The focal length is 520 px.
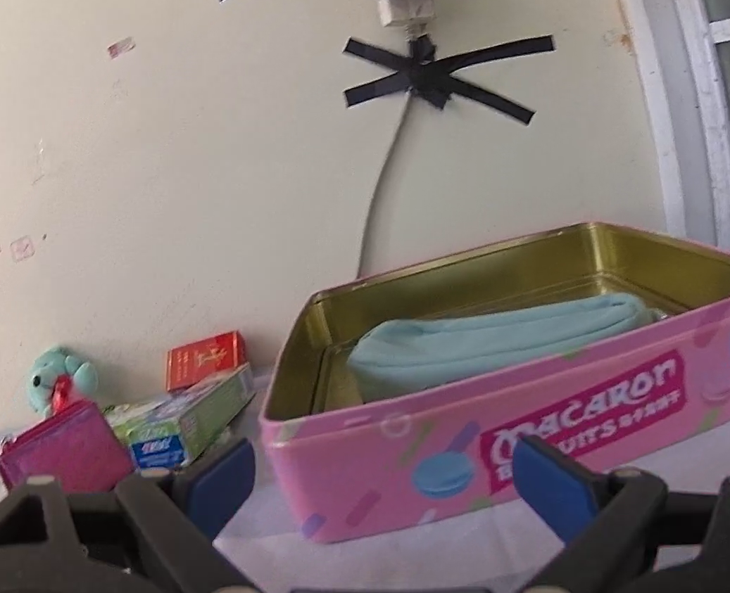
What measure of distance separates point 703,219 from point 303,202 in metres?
0.441

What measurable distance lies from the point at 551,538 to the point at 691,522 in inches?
5.81

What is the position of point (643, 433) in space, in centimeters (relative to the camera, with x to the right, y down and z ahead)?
(13.8, 6.7, 22.7)

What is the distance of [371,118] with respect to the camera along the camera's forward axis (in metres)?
0.503

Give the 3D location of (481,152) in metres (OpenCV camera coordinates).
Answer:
(0.117, -0.149, 0.515)

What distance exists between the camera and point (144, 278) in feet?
1.749

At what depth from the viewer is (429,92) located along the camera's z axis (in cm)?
49.3

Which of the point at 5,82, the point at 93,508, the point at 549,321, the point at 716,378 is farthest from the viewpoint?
the point at 5,82

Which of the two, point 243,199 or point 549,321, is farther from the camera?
point 243,199

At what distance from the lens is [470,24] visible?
1.584 feet

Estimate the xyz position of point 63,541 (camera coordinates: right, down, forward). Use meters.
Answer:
(-0.045, 0.035, 0.062)

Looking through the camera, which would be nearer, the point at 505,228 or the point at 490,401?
the point at 490,401

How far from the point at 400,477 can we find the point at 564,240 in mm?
353

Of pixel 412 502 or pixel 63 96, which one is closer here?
pixel 412 502

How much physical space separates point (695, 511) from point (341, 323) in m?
0.450

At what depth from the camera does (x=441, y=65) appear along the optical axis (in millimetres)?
488

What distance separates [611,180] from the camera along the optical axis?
1.721 feet

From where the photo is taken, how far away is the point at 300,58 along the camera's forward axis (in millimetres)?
486

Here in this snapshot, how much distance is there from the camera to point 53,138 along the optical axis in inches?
19.28

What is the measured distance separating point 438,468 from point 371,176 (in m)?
0.351

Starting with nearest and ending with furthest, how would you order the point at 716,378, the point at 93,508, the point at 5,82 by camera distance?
the point at 93,508 → the point at 716,378 → the point at 5,82

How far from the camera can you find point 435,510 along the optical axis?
0.235 meters

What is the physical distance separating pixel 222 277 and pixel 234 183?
0.322ft
